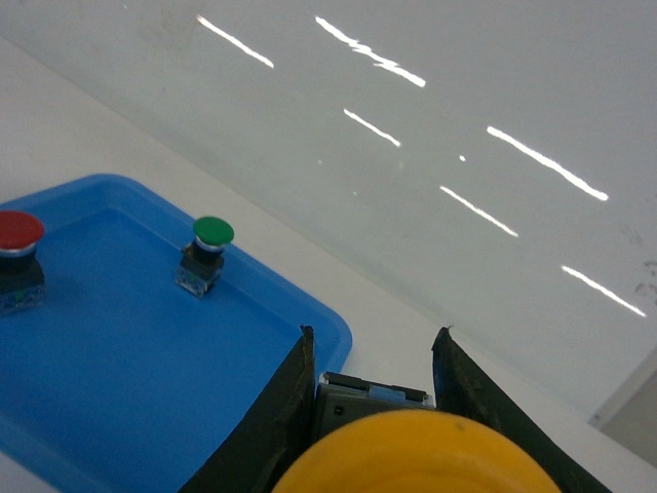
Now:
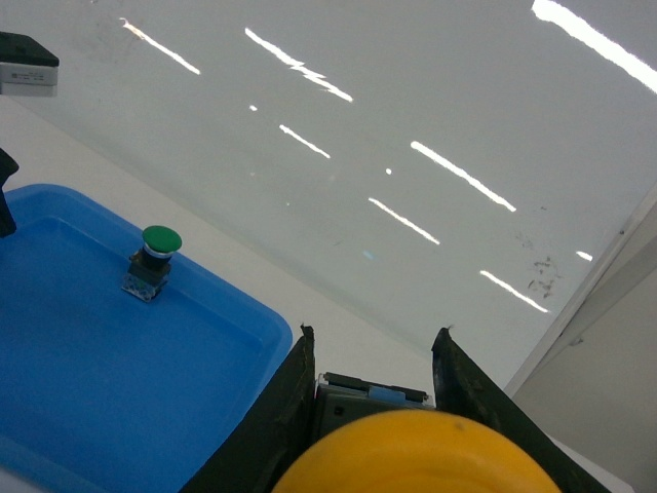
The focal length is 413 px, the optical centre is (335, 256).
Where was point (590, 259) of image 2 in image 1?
out of view
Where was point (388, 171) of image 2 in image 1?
[462, 158]
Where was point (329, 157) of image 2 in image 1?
[397, 144]
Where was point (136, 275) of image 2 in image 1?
[188, 269]
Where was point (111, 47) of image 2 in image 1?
[175, 35]
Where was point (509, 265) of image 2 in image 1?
[608, 265]
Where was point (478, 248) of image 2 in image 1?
[569, 244]
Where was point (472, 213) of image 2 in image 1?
[563, 204]
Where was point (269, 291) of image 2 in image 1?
[329, 287]
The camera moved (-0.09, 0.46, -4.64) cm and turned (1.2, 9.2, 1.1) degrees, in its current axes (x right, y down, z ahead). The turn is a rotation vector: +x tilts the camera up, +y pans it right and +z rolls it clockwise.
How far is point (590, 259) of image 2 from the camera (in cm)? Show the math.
Match in image 1: out of view, so can't triangulate
Depth ~ 63.4 cm
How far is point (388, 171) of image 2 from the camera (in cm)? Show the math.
Match in image 1: (462, 158)
Lens distortion: small
Without the rotation = (462, 158) rotated by (-1.2, -9.2, -1.1) degrees = (390, 169)
Parallax in x = 390 - 388 = 2 px, too small to triangulate
Depth ~ 61.2 cm
